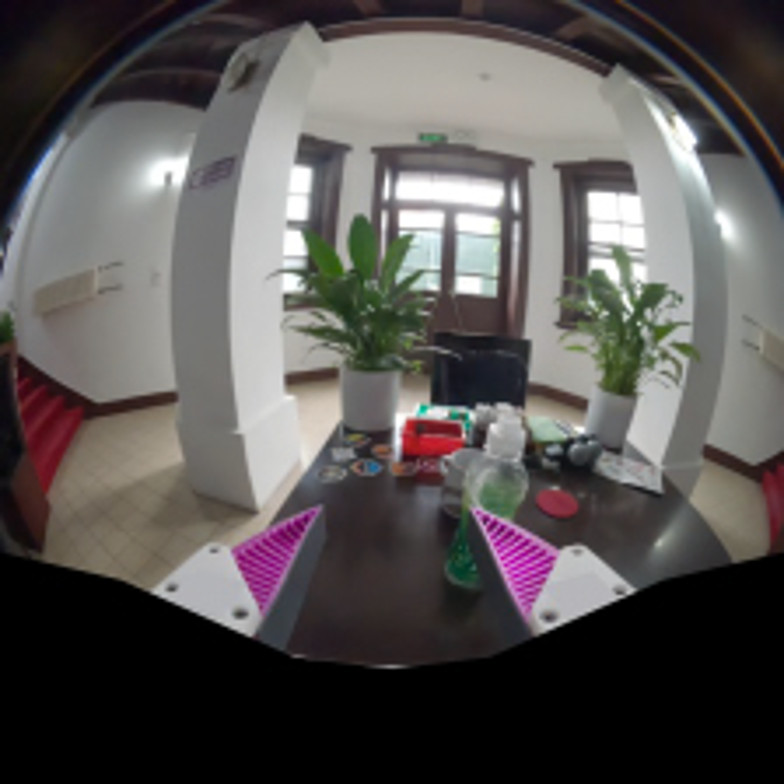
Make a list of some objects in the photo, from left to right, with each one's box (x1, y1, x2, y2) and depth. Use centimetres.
- round sticker: [318, 466, 346, 483], 58.2 cm
- round sticker: [350, 458, 382, 476], 61.7 cm
- red box: [402, 416, 466, 455], 65.1 cm
- black office chair: [430, 332, 532, 406], 119.9 cm
- glass mug: [441, 448, 483, 518], 50.2 cm
- clear plastic bottle: [444, 413, 528, 588], 28.1 cm
- red round coaster: [536, 490, 578, 518], 49.5 cm
- white paper: [595, 452, 665, 494], 59.9 cm

